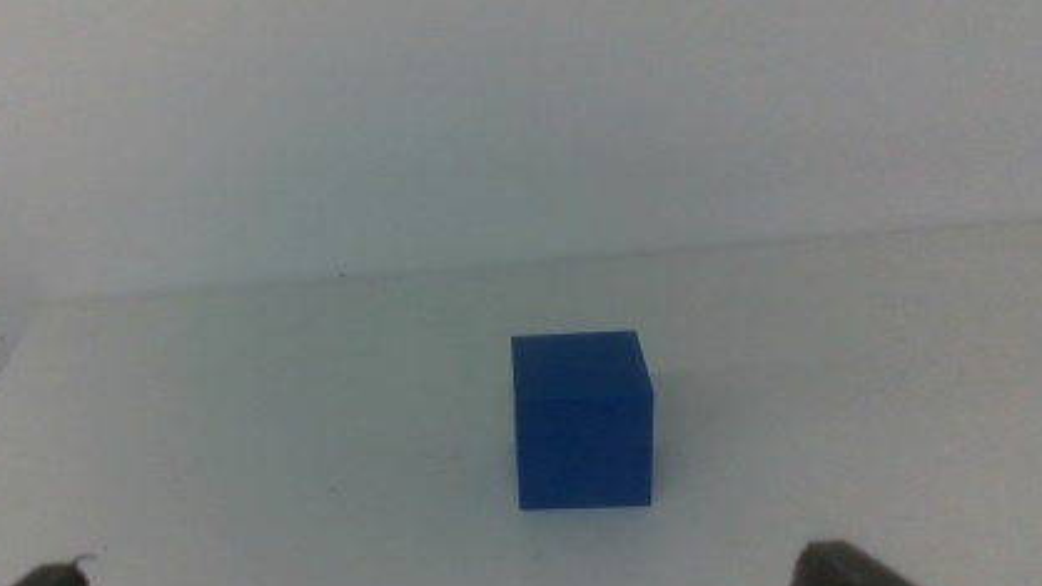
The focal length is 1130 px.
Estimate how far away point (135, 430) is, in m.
0.514
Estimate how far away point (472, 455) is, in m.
0.471
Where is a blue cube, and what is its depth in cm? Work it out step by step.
Location: (582, 375)
Edge pixels: (580, 335), (588, 507)
Apparent size = sqrt((588 - 580)^2 + (507 - 335)^2) = 172 px
True size ≈ 6.6 cm
Depth = focal length * true size / apparent size = 1130 * 6.6 / 172 = 43.4 cm
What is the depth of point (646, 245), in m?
0.635
